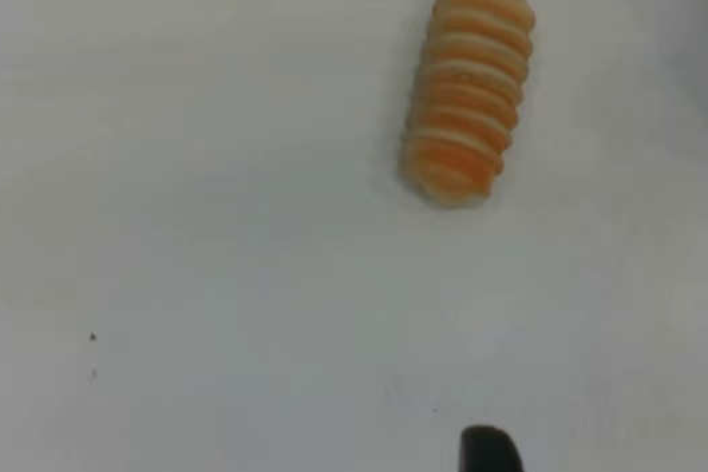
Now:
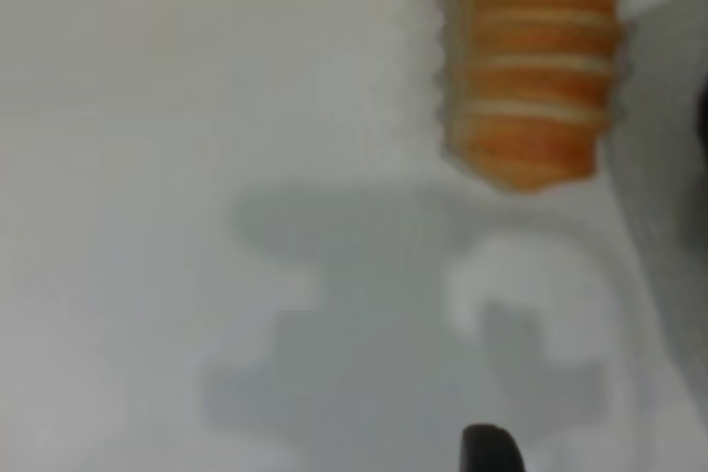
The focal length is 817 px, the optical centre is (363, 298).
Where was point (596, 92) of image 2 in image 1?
[496, 143]
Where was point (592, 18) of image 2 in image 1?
[499, 99]
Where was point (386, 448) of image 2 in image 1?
[316, 352]
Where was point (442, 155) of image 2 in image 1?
[395, 174]
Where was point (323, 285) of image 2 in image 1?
[297, 235]
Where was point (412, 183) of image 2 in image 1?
[372, 187]
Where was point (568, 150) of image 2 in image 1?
[474, 168]
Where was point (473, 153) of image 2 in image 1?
[414, 159]
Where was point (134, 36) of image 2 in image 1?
[214, 66]
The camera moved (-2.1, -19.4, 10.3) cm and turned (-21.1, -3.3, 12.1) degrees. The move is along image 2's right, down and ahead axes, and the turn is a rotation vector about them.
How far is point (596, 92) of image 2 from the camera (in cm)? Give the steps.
In image 1: (496, 143)
Lens distortion: small
Corrected for the turn = (496, 143) rotated by (21.1, 3.3, -12.1) degrees = (493, -248)
Shift in y = -248 - 92 = -340 px
Pixels from centre = -248 - 298 = -546 px
Depth = (focal length × move down - pixels from centre × move ahead) / shift = (817 × (-19.4) - (-546) × 10.3) / (-340) = (-15849.8 - (-5623.8)) / (-340) = -10226 / (-340) = 30.1 cm
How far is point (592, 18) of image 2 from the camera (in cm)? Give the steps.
In image 1: (499, 99)
Lens distortion: small
Corrected for the turn = (499, 99) rotated by (21.1, 3.3, -12.1) degrees = (489, -309)
Shift in y = -309 - 18 = -327 px
Pixels from centre = -309 - 298 = -607 px
Depth = (focal length × move down - pixels from centre × move ahead) / shift = (817 × (-19.4) - (-607) × 10.3) / (-327) = (-15849.8 - (-6252.1)) / (-327) = -9597.7 / (-327) = 29.4 cm
